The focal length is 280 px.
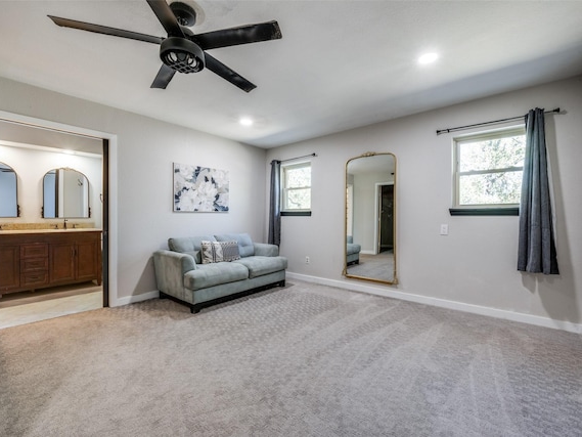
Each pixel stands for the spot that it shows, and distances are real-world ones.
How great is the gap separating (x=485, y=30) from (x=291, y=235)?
3917 millimetres

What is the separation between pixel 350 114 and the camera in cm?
371

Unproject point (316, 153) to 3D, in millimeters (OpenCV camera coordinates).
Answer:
(465, -1143, 4806)

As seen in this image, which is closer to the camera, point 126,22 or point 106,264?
point 126,22

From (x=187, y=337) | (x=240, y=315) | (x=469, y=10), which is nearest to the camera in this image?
(x=469, y=10)

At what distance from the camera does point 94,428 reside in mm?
1537

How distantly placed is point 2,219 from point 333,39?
561 cm

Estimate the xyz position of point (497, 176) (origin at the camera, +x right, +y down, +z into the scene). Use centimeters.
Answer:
(239, -48, 306)

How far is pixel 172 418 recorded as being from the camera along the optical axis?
5.23 feet

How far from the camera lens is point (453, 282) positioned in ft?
10.9

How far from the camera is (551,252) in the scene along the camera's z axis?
2.62 meters

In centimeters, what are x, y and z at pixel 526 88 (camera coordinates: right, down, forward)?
(254, -140, 284)

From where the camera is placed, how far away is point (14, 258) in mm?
4051

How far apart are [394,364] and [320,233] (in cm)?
281

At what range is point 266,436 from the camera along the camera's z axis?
1.44m

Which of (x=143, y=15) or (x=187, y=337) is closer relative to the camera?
(x=143, y=15)

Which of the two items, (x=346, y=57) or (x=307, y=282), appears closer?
(x=346, y=57)

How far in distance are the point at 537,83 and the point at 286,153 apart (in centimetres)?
366

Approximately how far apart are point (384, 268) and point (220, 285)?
2.29 m

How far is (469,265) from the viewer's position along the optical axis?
3.20m

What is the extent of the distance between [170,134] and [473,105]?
161 inches

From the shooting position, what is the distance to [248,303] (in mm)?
3640

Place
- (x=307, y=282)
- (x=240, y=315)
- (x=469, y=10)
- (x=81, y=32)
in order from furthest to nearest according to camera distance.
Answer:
(x=307, y=282)
(x=240, y=315)
(x=81, y=32)
(x=469, y=10)
